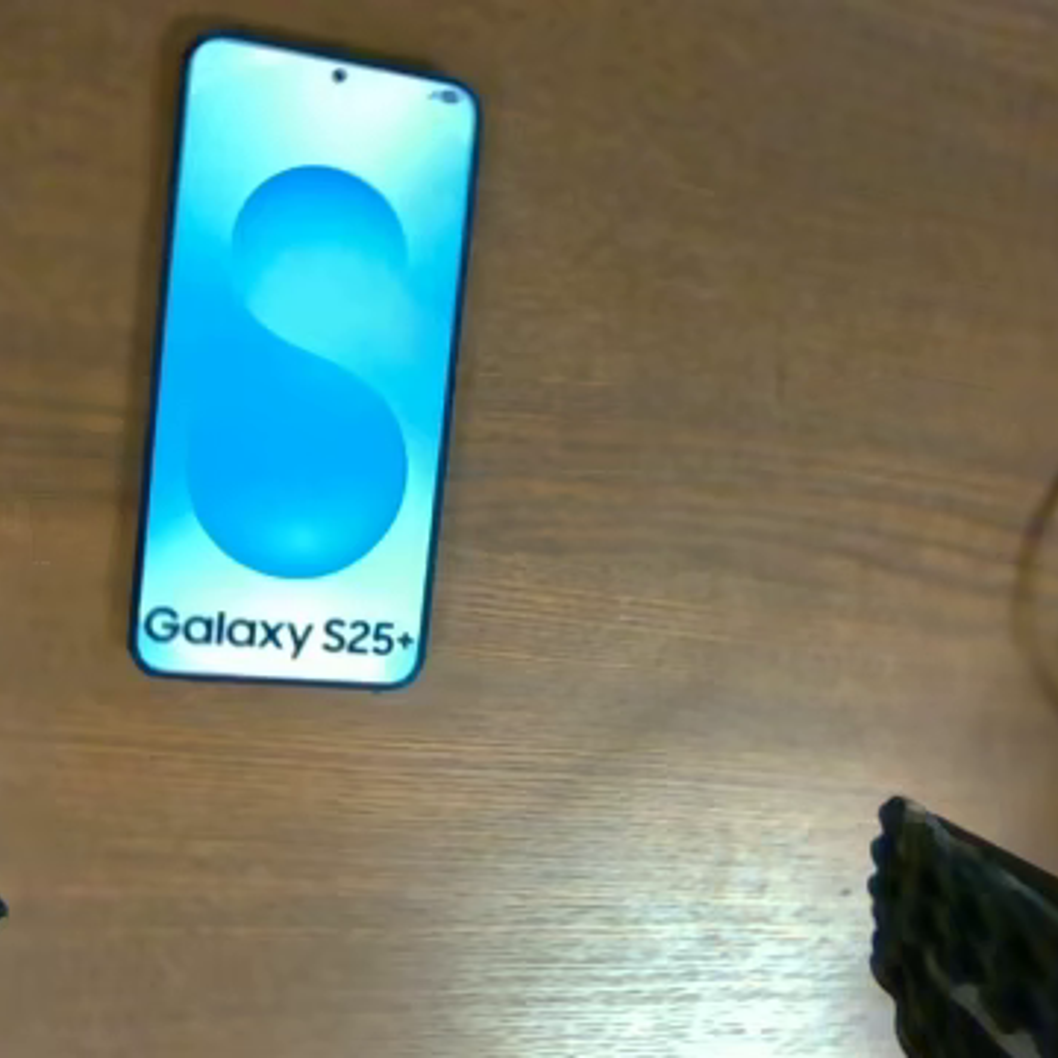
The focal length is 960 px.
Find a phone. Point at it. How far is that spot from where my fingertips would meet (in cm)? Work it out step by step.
Where the fingertips would meet: at (424, 869), depth ≈ 9.5 cm
Phone: at (324, 171), depth ≈ 24.3 cm
Forward = object depth − fingertip depth = 24.3 − 9.5 = 14.8 cm
Right of the fingertips ≈ -2.7 cm
Down from the fingertips ≈ -12.5 cm
Distance = √(forward² + right² + down²) = √(14.8² + (-2.7)² + (-12.5)²) = 19.6 cm
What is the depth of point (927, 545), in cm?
30.3
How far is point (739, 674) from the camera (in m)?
0.290
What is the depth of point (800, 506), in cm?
29.1
